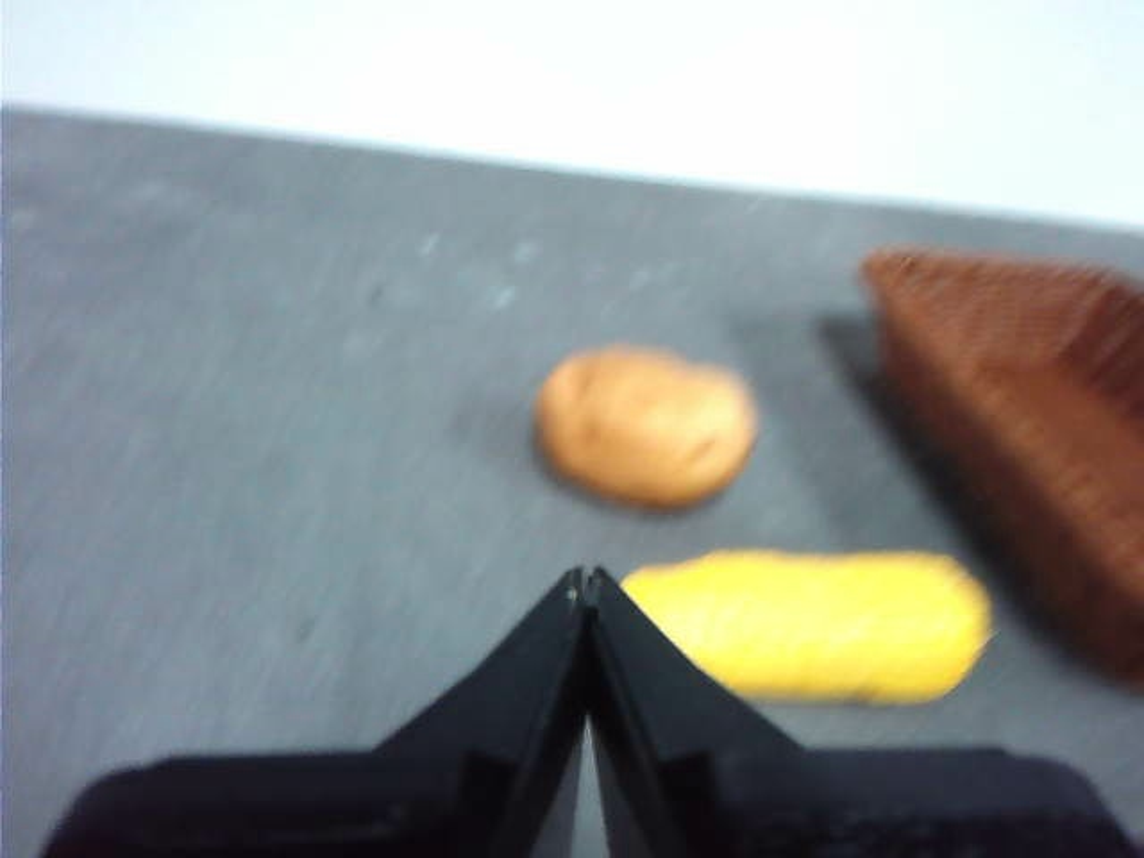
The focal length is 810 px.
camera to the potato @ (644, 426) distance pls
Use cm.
32.1 cm.
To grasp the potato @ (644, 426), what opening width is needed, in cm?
9.2 cm.
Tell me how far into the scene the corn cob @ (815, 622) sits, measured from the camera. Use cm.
26.2 cm.
